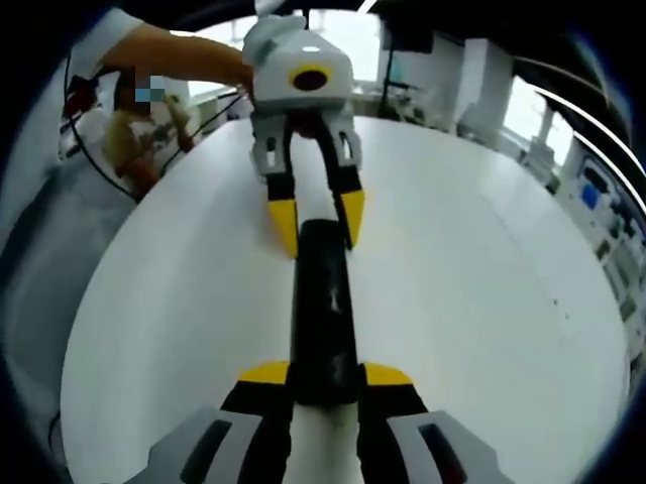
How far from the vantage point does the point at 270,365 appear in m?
0.092

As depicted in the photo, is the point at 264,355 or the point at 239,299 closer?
the point at 264,355

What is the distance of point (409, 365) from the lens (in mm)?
123

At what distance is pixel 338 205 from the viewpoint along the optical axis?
0.568ft

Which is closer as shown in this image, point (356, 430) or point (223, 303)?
point (356, 430)

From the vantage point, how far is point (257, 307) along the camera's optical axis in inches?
5.87

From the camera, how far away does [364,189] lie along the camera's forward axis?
0.846 feet

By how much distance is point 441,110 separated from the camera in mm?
1711

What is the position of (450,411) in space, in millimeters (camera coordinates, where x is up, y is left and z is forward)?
(-104, -86, 98)

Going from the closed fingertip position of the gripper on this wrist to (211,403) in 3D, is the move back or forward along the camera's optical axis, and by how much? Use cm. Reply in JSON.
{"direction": "back", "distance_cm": 2.8}

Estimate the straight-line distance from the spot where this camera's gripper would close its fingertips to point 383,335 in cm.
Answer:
3.2

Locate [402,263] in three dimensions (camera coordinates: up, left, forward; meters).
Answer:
(-0.005, -0.069, 0.180)

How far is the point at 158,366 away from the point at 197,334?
0.044 meters

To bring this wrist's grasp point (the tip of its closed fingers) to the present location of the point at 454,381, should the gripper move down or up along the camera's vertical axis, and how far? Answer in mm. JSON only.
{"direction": "down", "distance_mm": 32}

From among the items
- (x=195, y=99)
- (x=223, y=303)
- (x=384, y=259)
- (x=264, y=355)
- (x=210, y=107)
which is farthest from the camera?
(x=210, y=107)

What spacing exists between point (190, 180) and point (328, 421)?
14.01 inches

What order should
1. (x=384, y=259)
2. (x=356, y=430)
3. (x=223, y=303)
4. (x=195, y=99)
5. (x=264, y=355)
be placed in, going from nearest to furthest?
(x=356, y=430)
(x=264, y=355)
(x=223, y=303)
(x=384, y=259)
(x=195, y=99)

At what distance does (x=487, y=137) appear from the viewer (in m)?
1.463

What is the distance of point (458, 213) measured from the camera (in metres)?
0.239

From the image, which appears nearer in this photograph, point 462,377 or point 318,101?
point 462,377

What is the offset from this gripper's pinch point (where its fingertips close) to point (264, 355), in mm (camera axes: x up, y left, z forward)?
(-8, 50, -1)

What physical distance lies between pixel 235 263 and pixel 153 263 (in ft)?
0.324

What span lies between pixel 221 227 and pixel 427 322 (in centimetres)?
21.1

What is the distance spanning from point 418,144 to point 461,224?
0.301 metres

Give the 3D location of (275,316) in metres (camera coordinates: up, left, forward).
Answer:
(-0.041, 0.034, 0.145)

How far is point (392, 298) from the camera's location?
0.517 feet

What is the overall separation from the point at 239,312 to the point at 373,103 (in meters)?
2.103
